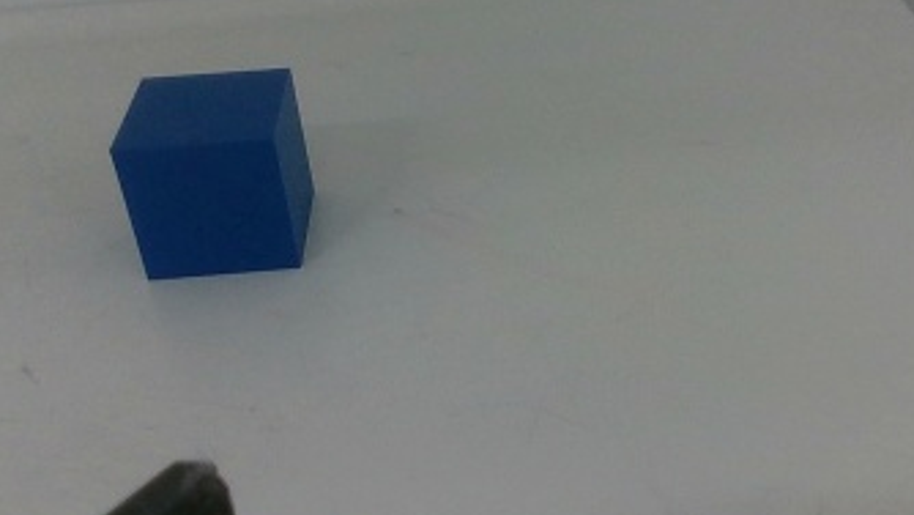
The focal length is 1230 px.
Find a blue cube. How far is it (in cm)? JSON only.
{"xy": [214, 176], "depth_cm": 39.3}
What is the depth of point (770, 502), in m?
0.32
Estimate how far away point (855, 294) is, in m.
0.39
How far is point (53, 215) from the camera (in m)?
0.45
